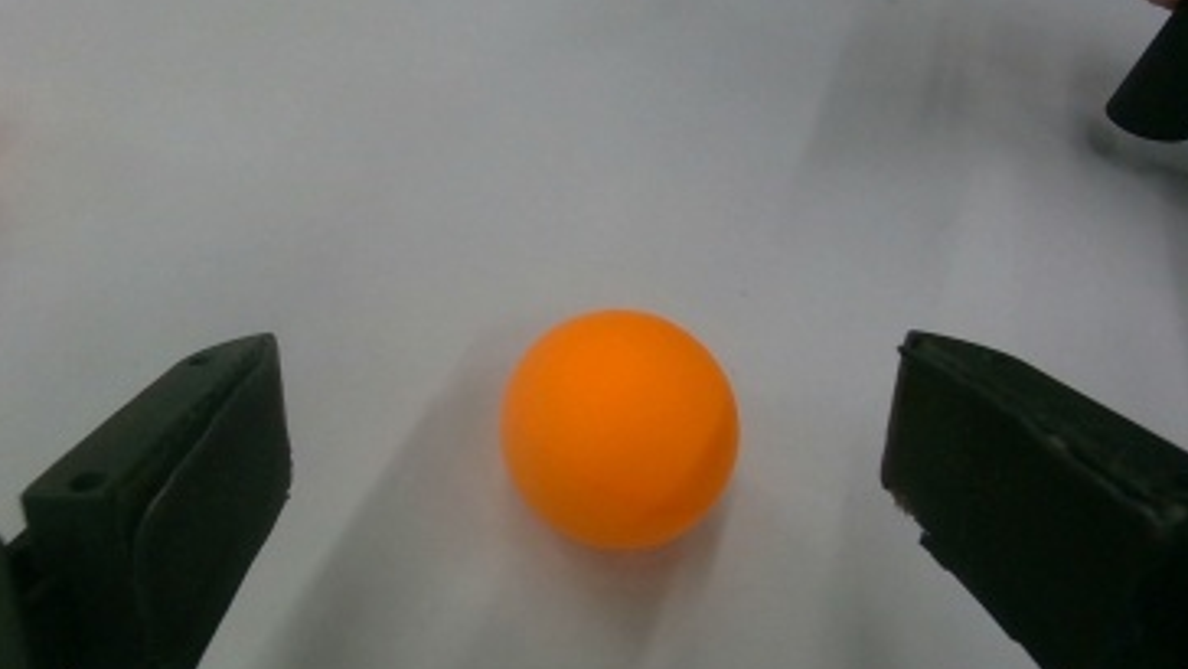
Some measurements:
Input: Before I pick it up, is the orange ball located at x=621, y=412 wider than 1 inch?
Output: yes
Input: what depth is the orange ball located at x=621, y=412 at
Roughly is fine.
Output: I'd say 11 centimeters.
